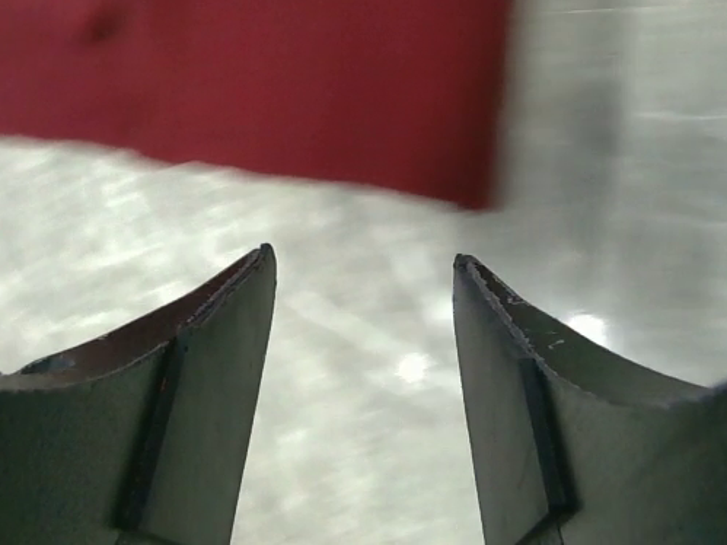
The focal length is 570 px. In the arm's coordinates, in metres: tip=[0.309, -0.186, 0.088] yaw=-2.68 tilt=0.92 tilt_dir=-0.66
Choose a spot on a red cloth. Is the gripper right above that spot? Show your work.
Red cloth: at (273, 9)
Going straight down, the gripper lands at: (473, 232)
Offset right in the picture ~ -0.091 m
Offset up in the picture ~ 0.091 m
Picture right, in the arm's axes = (cos(yaw), sin(yaw)) = (cos(-2.68), sin(-2.68)) = (-0.895, -0.445)
Picture up, in the arm's axes = (-sin(yaw), cos(yaw)) = (0.445, -0.895)
Move = offset right * picture right + offset up * picture up = -0.091 * (-0.895, -0.445) + 0.091 * (0.445, -0.895) = (0.122, -0.041) m
New position = tip + move = (0.309, -0.186) + (0.122, -0.041) = (0.431, -0.227) m
Distance to move = sqrt(0.122**2 + (-0.041)**2) = 0.129 m
Lined up (within 0.02 m)? 0.129 >= 0.02, so no
